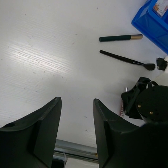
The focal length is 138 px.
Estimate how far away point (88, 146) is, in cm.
41.0
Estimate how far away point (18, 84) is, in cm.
36.0
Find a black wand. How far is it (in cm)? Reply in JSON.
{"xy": [127, 60], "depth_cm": 40.5}
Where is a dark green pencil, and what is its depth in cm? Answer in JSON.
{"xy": [120, 37], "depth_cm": 39.1}
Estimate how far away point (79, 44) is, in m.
0.381
